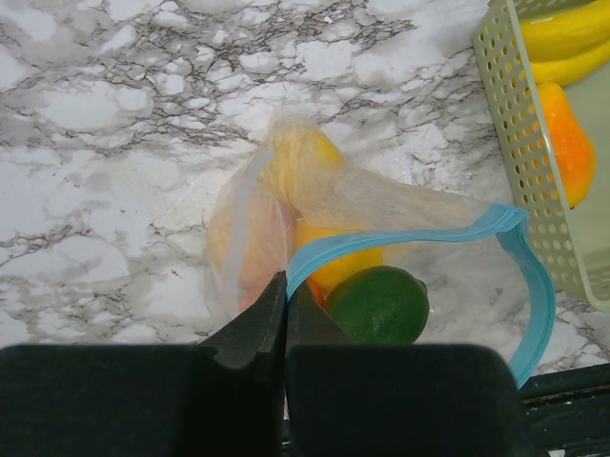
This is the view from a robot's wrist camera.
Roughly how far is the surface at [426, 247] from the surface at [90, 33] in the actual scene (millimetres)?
410 millimetres
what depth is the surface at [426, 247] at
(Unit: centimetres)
38.1 centimetres
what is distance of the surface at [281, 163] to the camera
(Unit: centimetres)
33.6 centimetres
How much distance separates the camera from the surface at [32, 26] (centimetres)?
38.1 centimetres
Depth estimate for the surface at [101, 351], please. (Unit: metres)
0.033 metres
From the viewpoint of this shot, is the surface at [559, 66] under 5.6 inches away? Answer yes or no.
No
